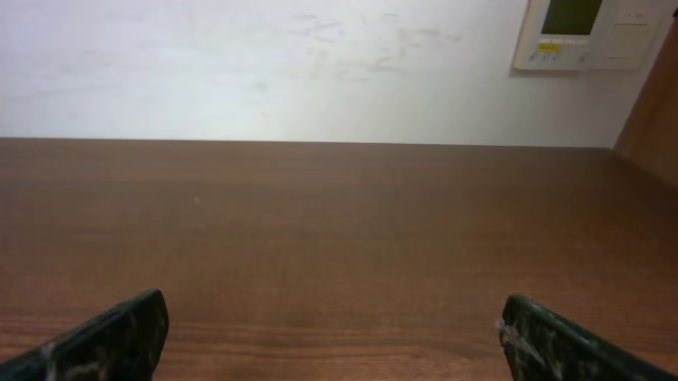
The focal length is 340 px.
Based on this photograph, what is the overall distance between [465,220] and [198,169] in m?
0.39

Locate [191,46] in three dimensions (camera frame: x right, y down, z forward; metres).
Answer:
(-0.231, -0.228, 0.544)

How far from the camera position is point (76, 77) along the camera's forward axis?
1.832 ft

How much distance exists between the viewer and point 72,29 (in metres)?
0.52

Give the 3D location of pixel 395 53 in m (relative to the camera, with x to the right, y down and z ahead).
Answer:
(0.098, -0.224, 0.565)

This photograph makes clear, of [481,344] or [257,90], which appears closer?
[481,344]

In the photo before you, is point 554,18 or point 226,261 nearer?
point 226,261

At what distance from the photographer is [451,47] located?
22.13 inches

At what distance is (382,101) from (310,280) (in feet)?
1.24

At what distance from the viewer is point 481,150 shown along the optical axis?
628mm

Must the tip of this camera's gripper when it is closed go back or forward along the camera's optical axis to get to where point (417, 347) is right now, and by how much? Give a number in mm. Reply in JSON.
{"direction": "forward", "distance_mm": 180}

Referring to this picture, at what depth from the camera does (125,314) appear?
7.7 centimetres

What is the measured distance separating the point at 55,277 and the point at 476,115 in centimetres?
64.0

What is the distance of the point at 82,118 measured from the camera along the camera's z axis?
591mm

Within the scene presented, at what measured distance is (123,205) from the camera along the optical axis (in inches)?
17.23

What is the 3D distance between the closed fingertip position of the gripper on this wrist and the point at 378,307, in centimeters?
22.9

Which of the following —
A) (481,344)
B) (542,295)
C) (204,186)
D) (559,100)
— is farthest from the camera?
(559,100)

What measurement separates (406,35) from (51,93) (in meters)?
0.59

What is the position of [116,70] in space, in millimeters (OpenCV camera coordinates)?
(-359, -194, 556)

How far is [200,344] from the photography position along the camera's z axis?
27.0cm

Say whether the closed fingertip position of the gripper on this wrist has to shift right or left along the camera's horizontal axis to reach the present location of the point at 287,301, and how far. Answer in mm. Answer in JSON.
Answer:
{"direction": "left", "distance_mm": 44}

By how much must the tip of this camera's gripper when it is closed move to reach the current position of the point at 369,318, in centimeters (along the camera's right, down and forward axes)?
(2.9, 7.7, 20.3)

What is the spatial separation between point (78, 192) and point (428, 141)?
0.56 meters

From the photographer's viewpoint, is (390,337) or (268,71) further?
(268,71)

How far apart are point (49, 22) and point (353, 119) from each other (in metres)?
0.49

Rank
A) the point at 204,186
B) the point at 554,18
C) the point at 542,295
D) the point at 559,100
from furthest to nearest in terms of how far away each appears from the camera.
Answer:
the point at 559,100
the point at 554,18
the point at 204,186
the point at 542,295

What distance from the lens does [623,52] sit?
566 millimetres
